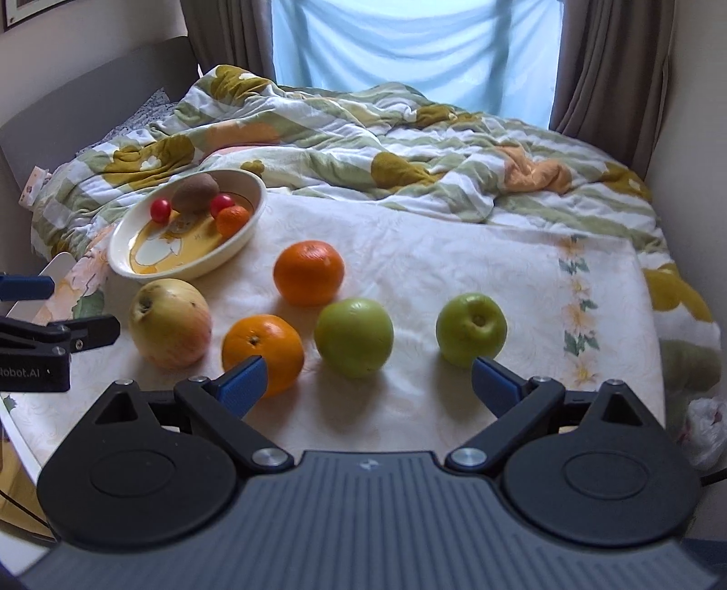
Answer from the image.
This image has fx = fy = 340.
Question: would the green apple located at (354, 330) be more than 3.3 cm across
True or false?
Answer: true

Question: Distance of the green apple located at (354, 330) from the lens? [centimeters] Tell me briefly.
Answer: Its depth is about 20.6 cm.

Question: camera to the bowl distance pls
[centimeters] Tell me briefly.
Answer: The depth is 37.8 cm.

